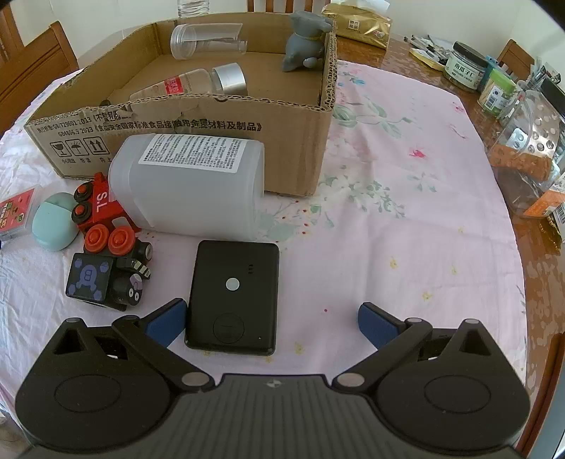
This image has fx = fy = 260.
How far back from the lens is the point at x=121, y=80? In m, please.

0.238 meters

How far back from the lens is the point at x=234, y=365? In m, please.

0.135 meters

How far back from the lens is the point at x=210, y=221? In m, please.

0.141 meters

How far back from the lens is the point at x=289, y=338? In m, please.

0.143 meters

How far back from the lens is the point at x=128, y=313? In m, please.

0.146 meters

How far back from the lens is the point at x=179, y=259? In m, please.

0.164 meters

